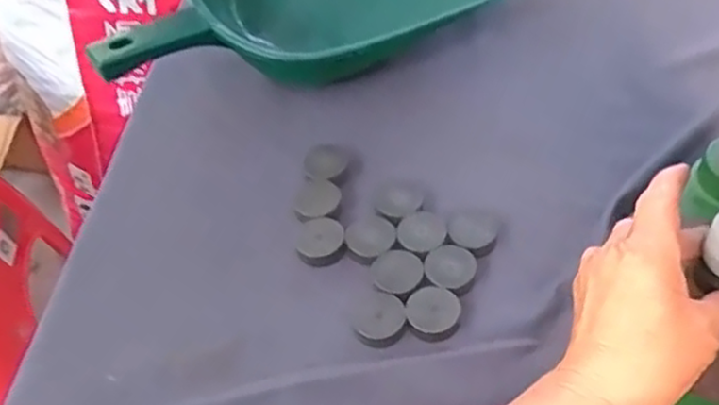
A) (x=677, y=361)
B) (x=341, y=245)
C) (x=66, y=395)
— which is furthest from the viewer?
(x=341, y=245)

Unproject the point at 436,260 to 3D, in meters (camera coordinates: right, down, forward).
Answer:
(0.050, 0.038, 0.459)

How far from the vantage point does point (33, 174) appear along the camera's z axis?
1.31 meters

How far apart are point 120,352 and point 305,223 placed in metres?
0.14

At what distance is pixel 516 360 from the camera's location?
1.378 ft

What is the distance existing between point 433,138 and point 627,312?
0.862ft

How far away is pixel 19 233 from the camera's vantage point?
912 mm

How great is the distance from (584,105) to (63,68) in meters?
0.64

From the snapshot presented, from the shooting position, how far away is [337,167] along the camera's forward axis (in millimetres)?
523

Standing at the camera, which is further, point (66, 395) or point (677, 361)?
point (66, 395)

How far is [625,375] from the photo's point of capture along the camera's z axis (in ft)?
1.04

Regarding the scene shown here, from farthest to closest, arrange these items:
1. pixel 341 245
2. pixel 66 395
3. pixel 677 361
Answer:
pixel 341 245 → pixel 66 395 → pixel 677 361

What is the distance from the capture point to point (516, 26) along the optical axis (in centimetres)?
62.6

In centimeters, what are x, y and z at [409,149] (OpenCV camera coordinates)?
(3.9, -3.7, 54.8)

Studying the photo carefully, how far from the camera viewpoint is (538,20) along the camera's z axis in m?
0.63

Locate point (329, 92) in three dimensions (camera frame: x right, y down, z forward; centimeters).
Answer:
(-2.1, -8.1, 57.4)

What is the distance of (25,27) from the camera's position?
0.89m

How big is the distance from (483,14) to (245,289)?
0.32 metres

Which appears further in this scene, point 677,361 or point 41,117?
point 41,117

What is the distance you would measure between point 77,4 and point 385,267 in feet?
1.93

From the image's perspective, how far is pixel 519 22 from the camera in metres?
0.63

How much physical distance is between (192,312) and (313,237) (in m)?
0.09
